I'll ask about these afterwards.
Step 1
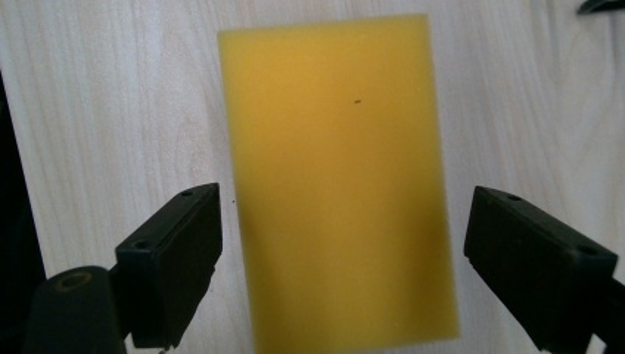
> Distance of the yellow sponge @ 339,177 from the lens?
10.7cm.
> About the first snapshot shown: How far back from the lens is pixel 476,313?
14.3cm.
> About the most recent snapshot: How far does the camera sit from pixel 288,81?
10.6cm.
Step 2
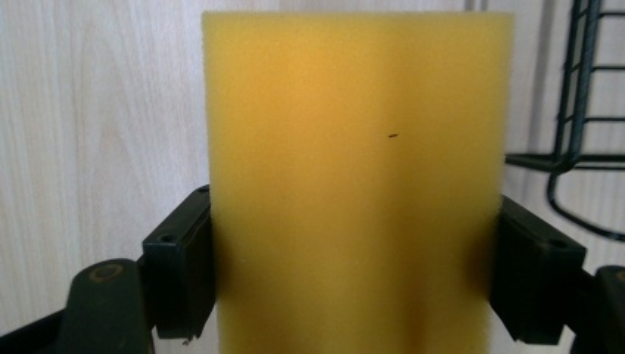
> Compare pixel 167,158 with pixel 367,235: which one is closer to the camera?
Pixel 367,235.
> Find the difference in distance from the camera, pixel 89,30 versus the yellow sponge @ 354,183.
6.3cm.
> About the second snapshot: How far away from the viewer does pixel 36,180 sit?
14.3cm.
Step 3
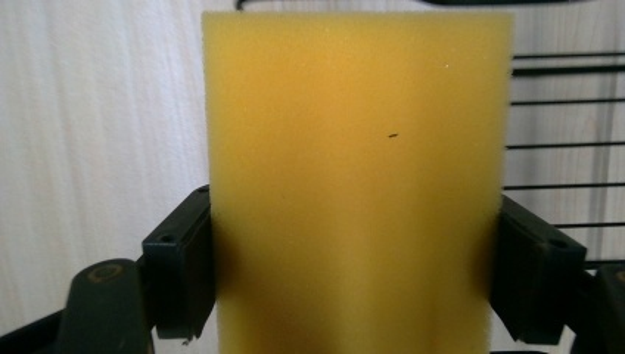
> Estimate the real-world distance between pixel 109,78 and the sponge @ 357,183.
15.4cm.
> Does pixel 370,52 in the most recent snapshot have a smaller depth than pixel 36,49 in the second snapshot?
Yes.
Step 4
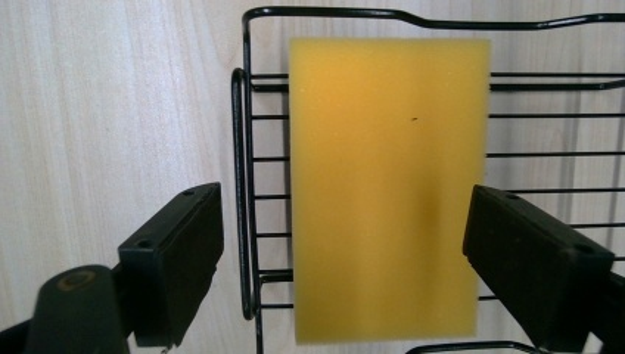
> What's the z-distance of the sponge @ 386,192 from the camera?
11.1cm.
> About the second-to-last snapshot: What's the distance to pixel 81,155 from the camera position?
16.7cm.
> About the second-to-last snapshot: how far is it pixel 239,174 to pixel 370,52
3.7cm.
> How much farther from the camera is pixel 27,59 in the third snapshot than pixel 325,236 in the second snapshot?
8.8cm.
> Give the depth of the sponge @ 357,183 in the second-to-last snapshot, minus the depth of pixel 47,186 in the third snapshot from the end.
-7.4cm.
